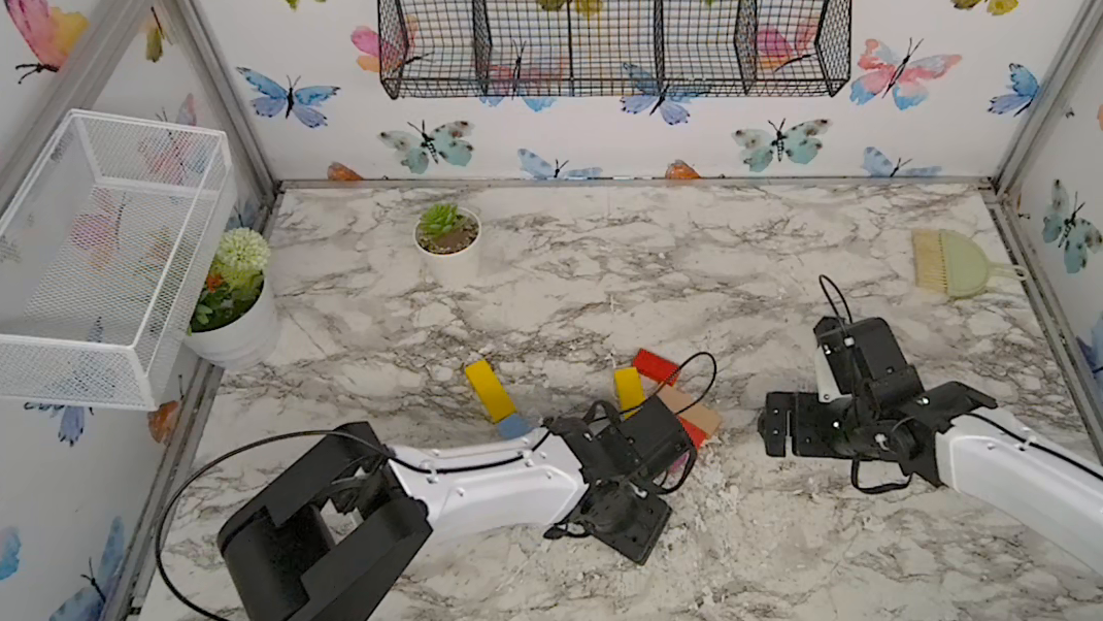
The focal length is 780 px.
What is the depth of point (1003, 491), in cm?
56.5
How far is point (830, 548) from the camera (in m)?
0.877
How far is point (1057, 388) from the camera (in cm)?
100.5
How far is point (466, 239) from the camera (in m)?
1.062
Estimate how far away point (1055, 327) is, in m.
1.104
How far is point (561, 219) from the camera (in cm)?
119.3
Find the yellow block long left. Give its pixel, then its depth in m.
(500, 406), 0.983 m
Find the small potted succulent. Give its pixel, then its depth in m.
(447, 234), 1.058 m
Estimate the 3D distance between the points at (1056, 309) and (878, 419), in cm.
62.8
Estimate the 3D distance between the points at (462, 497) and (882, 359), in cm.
39.6
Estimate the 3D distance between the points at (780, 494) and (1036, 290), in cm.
54.9
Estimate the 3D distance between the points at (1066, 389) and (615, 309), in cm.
59.8
